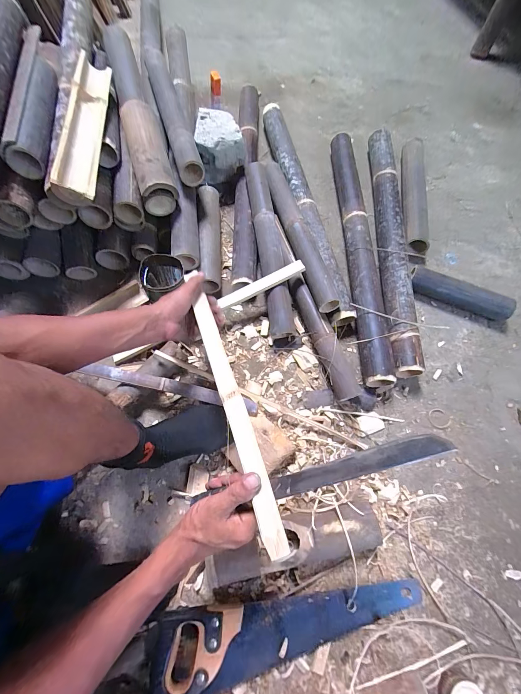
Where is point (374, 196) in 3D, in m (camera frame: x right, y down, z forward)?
(0.333, -0.442, 0.840)

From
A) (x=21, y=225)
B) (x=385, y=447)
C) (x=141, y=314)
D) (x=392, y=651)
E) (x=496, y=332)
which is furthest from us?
(x=496, y=332)

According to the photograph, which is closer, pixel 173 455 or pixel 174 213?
pixel 173 455

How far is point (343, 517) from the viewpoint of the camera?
1.685ft

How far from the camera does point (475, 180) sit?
0.911 meters

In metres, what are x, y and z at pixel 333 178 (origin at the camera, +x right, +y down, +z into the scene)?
(0.226, -0.524, 0.894)

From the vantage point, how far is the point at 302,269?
674 millimetres

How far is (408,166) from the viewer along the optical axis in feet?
2.885

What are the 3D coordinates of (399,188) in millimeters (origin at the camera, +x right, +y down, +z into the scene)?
(394, -450, 812)

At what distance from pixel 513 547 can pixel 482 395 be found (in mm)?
292

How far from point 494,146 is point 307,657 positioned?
1475 mm

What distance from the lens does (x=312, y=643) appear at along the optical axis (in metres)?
0.481

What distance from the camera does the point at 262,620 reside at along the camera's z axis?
0.480 meters

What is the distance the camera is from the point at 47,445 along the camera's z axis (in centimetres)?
24.1

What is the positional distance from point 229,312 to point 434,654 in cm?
75.6

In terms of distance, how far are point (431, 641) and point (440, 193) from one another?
1.081 m

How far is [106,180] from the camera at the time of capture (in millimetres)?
694

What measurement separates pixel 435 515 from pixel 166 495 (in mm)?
529

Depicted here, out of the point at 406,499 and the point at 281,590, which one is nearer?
the point at 281,590

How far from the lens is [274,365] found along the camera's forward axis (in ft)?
2.225

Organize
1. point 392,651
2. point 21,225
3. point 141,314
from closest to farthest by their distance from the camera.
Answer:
1. point 141,314
2. point 392,651
3. point 21,225

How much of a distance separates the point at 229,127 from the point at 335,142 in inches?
13.72
